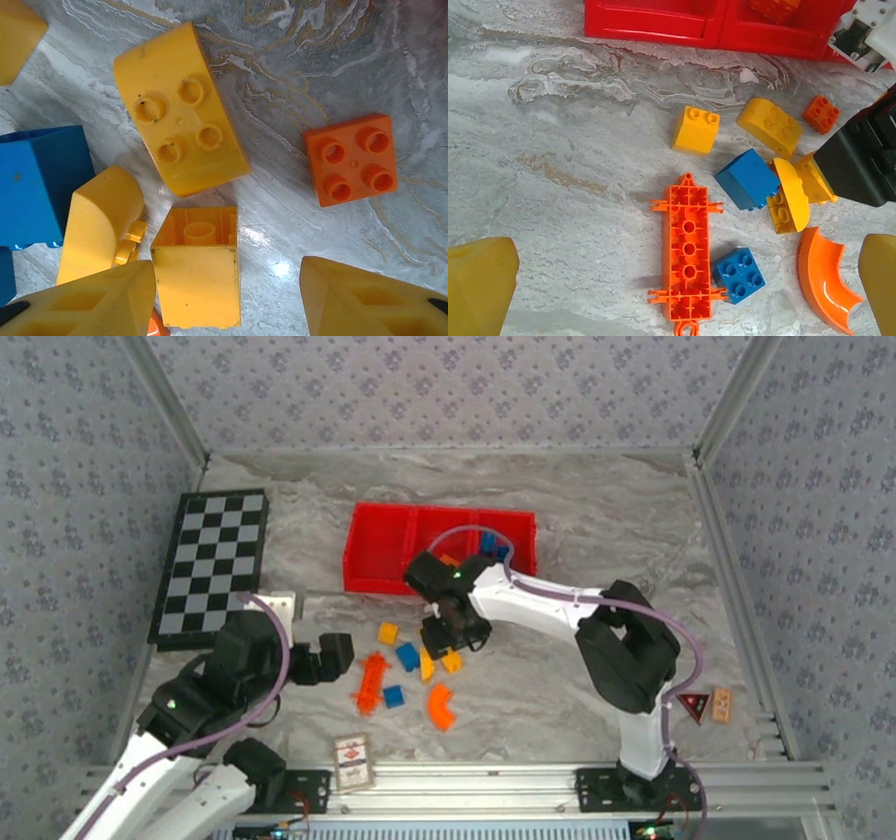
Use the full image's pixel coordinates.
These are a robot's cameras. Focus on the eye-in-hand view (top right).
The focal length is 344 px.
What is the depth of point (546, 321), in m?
0.233
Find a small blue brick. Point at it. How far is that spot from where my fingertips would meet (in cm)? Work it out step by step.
Where the fingertips would meet: pixel (686, 256), depth ~ 9.3 cm
Small blue brick: pixel (739, 275), depth ~ 26.5 cm
Forward = object depth - fingertip depth = 26.5 - 9.3 = 17.2 cm
Right of the fingertips ~ 4.3 cm
Down from the fingertips ~ 8.0 cm
Straight-line distance = sqrt(forward**2 + right**2 + down**2) = sqrt(17.2**2 + 4.3**2 + 8.0**2) = 19.5 cm
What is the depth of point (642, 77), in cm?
32.0
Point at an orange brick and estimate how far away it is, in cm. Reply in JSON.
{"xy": [775, 0], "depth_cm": 36.4}
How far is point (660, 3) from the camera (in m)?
0.353
